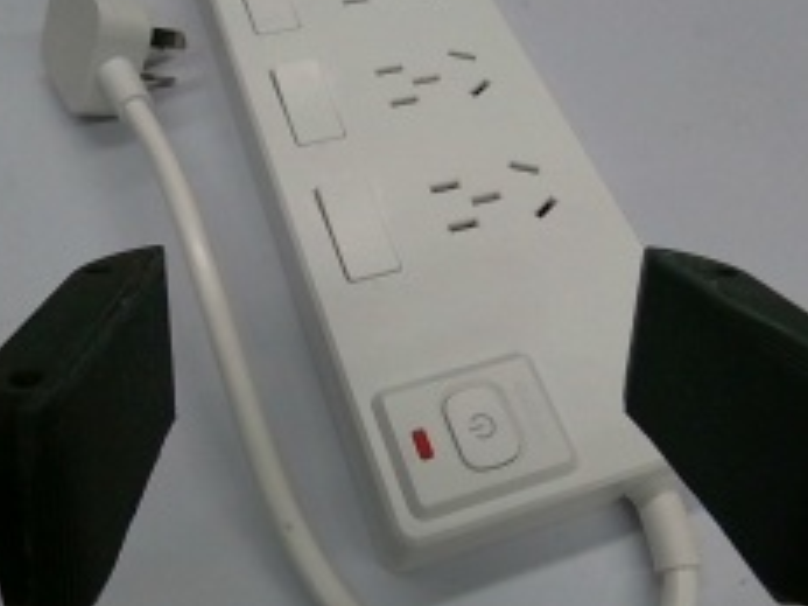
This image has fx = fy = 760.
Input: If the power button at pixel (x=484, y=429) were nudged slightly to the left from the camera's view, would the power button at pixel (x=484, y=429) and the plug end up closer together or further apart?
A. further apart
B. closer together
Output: B
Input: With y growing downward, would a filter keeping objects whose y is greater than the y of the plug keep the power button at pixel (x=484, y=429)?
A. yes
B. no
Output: A
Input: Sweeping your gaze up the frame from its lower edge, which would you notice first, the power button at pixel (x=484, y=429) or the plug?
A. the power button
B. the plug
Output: A
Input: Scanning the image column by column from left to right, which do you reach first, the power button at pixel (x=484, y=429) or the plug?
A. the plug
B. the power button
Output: A
